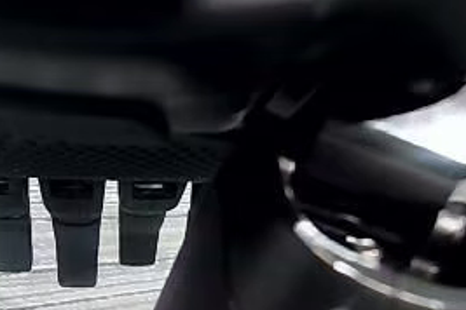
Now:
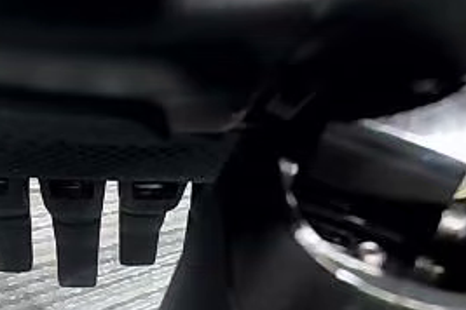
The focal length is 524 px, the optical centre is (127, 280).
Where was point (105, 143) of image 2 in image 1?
on the gripper
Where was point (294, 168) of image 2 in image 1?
on the gripper
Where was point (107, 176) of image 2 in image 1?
on the gripper
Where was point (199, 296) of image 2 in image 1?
on the gripper
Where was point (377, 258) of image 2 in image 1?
on the gripper
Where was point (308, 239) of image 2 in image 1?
on the gripper
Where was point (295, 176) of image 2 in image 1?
on the gripper
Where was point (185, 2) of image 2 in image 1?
on the gripper
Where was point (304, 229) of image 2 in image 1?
on the gripper
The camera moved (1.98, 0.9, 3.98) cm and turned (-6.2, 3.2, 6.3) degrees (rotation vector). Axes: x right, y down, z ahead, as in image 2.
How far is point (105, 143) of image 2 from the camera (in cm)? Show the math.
In image 1: it moves with the camera, so can't triangulate
Depth ≈ 6.8 cm
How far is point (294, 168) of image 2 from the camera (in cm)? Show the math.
In image 1: it moves with the camera, so can't triangulate
Depth ≈ 6.5 cm
